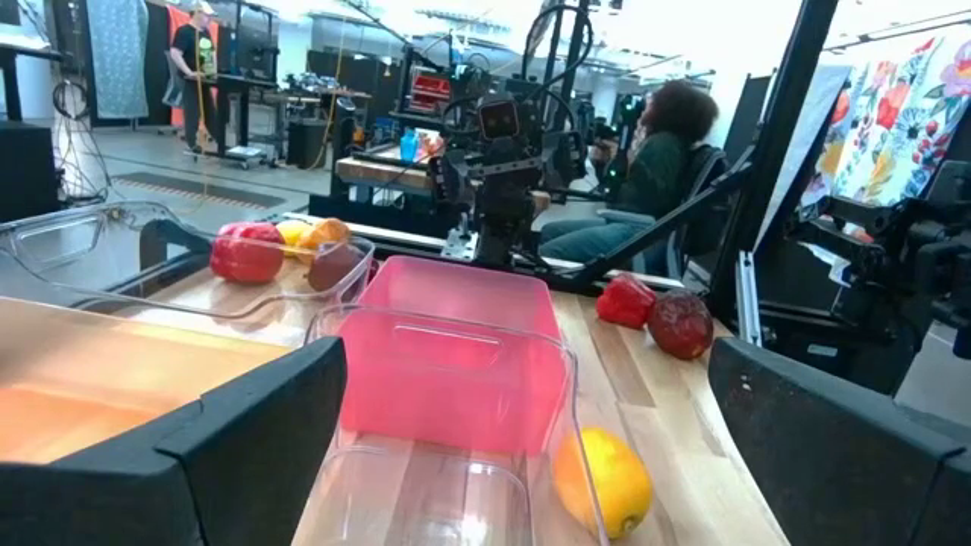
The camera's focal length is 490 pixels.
How far must the end effector move forward until its tips are level with the yellow fruit seen at 618,472, in inches? -> 6.0 inches
Should the end effector go left or right so it's aligned with the yellow fruit seen at 618,472? -> Right
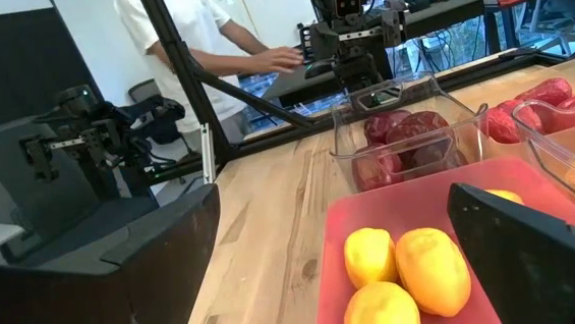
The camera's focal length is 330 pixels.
How far must the end effector move forward until its tips are level with the yellow fruit seen at 381,304, in inches? -> 3.1 inches
Should the end effector go left or right so it's aligned with the yellow fruit seen at 381,304? -> Right
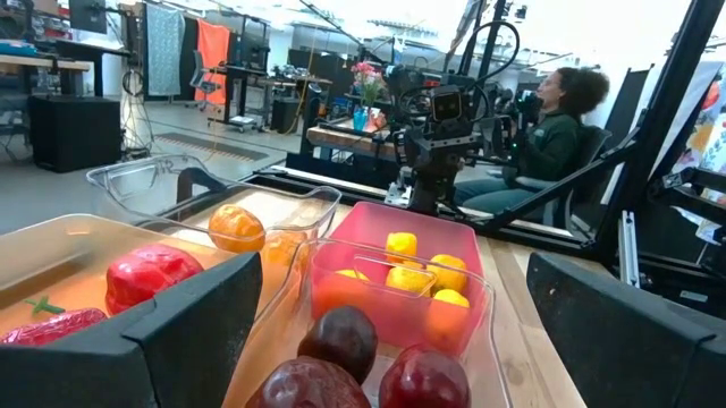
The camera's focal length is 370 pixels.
How far must the end effector move forward until its tips are level with the yellow fruit seen at 449,279, in inches? -> 11.5 inches
Should the end effector go left or right so it's aligned with the yellow fruit seen at 449,279? -> Right
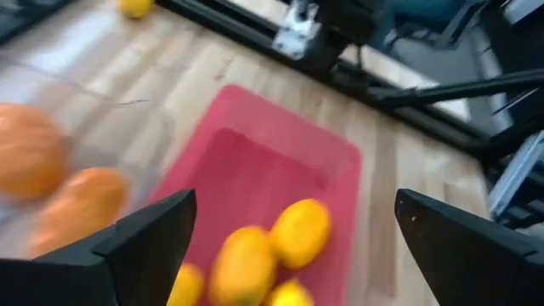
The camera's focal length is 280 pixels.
How far must the end effector move forward until its tips are level with the yellow fruit seen at 301,229, in inches? -> 5.4 inches
Should the end effector go left or right so it's aligned with the yellow fruit seen at 301,229? -> Right
